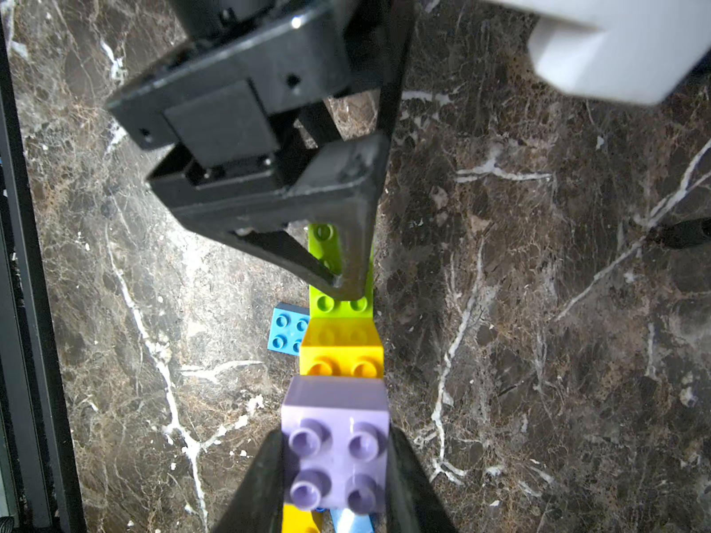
So how far away from us is point (645, 320) in this picture, in cm?

26.2

So how far away from us is the pale lilac brick seen at (334, 443) in this picture, in cm?

8.5

So how far away from us is point (270, 489) in this picture, in cm?

6.8

So how far away from us is point (9, 455) in this picture, in cm?

24.4

So how far away from us is point (209, 248) in this picture, in cm?

23.6

So how far away from us is point (250, 200) in this picture, in cm?

7.7

